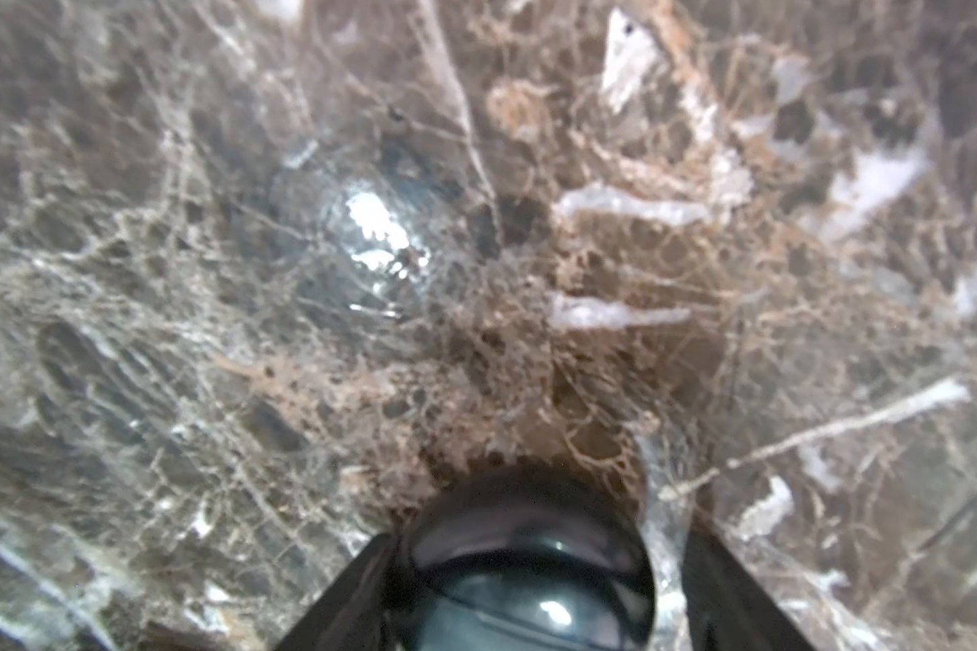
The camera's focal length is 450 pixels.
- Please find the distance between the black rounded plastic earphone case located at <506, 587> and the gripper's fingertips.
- About 0.9 in straight-line.
